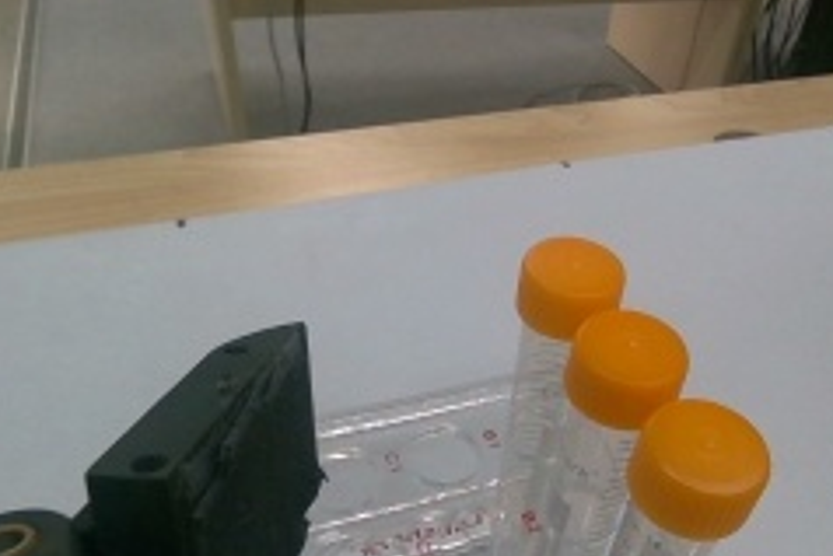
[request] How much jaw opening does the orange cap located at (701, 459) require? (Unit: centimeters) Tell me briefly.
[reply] Looks like 1.9 cm.
